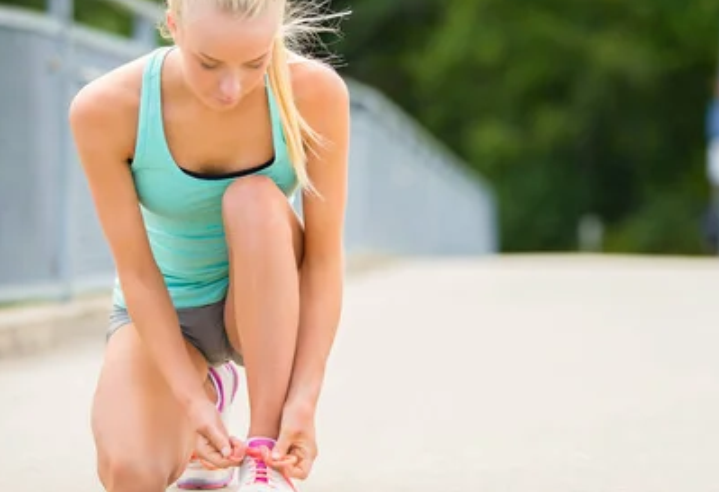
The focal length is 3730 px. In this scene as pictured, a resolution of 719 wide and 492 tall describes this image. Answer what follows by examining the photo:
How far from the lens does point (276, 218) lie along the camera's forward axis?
8.59 meters

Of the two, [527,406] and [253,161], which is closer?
[253,161]

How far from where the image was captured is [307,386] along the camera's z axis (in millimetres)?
8546

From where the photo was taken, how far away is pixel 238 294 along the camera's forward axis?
28.1 ft

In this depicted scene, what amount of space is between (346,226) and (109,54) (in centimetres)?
1288

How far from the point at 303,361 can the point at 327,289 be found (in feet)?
1.00

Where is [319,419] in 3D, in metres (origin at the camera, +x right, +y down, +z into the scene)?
(-0.13, 0.57, 12.30)

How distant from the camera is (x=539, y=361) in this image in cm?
1612

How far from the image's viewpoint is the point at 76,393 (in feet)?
44.5

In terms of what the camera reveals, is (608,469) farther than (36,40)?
No

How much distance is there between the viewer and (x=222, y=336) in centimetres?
924

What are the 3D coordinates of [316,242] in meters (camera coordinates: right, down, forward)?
(-0.10, -0.01, 8.97)

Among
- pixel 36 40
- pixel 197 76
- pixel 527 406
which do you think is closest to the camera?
pixel 197 76

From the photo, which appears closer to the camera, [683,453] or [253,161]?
[253,161]

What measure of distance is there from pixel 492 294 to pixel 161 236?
17354 millimetres

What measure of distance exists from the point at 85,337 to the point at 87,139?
948 cm

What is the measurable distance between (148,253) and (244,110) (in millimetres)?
401

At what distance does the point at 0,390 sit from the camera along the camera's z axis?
1372cm

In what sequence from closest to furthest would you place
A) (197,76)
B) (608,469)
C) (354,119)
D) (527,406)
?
(197,76) → (608,469) → (527,406) → (354,119)

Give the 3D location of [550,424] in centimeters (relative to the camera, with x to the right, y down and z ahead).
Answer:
(61, 57, 1194)

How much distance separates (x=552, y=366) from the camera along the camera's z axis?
1565 centimetres

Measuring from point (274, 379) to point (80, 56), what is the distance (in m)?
11.3

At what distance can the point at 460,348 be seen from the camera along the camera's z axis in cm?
1758
